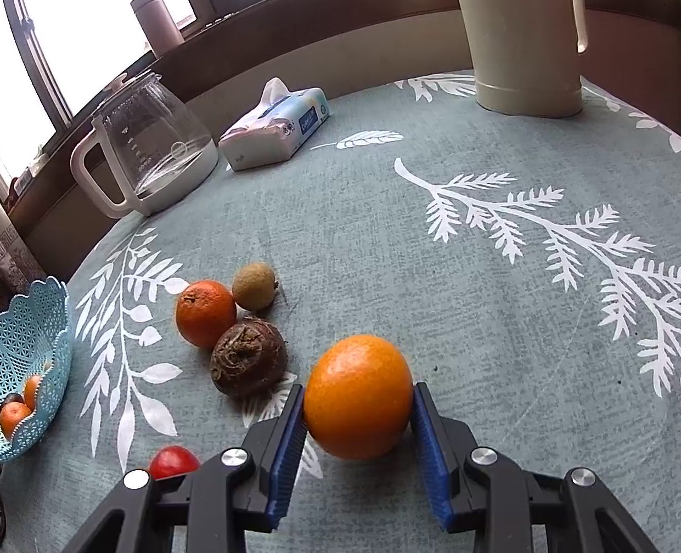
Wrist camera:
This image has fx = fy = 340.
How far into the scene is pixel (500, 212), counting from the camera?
That's 18.6 cm.
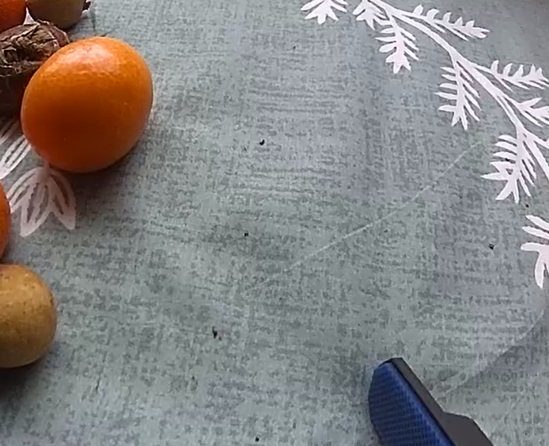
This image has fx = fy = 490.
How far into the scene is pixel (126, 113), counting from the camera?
That's 13.1 cm.
